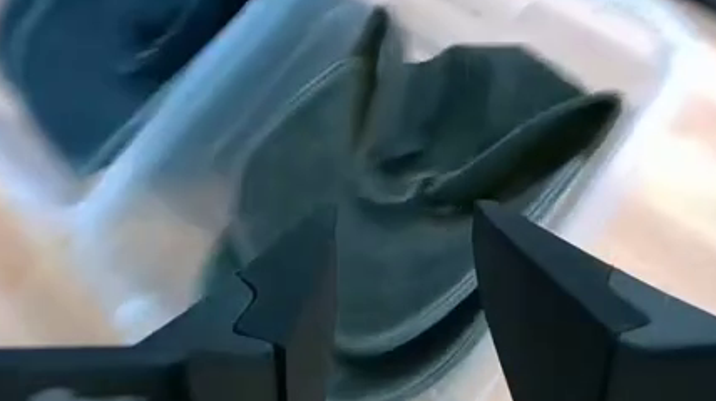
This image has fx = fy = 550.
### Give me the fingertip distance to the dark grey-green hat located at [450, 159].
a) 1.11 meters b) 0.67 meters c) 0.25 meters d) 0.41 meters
c

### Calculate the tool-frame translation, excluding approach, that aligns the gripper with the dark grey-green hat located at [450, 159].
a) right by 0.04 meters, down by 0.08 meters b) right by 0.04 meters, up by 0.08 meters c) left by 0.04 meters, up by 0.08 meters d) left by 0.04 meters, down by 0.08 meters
a

